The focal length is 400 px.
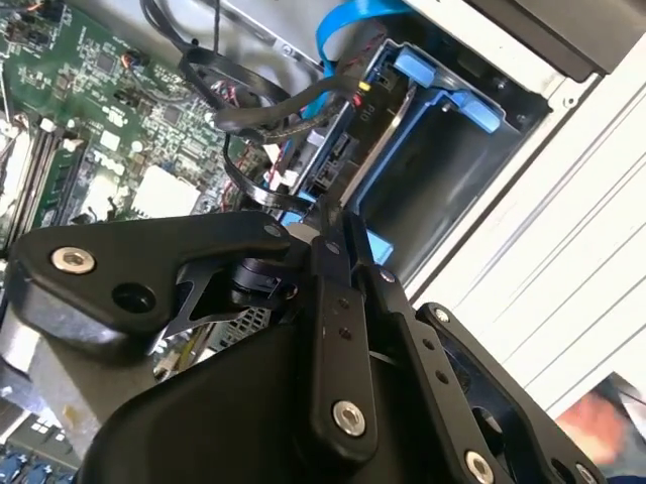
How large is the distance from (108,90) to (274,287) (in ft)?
0.89

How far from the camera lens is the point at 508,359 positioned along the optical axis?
1.280ft

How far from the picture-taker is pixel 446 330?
111 millimetres

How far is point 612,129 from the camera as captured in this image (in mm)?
300

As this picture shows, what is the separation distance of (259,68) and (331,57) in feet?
0.37

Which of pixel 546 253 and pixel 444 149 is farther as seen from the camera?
pixel 546 253

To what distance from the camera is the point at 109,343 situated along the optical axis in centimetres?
6.9

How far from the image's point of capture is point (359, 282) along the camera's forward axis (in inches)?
4.91

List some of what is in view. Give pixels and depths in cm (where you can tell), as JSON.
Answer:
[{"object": "green motherboard", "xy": [92, 121], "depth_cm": 31.2}, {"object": "disk", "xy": [348, 151], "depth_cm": 17.4}, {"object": "flat blue ribbon wire", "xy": [340, 15]}]

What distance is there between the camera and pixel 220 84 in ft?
0.95

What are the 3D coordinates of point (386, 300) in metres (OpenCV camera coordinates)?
(0.018, 0.017, 0.113)

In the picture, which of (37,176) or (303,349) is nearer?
(303,349)

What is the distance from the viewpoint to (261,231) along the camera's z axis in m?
0.11

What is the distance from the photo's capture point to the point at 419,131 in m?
0.30

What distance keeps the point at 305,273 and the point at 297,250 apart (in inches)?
0.47

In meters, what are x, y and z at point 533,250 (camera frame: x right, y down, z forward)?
(0.184, 0.009, 0.344)

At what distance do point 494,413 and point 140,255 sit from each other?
0.09 m

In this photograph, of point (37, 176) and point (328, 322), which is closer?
point (328, 322)
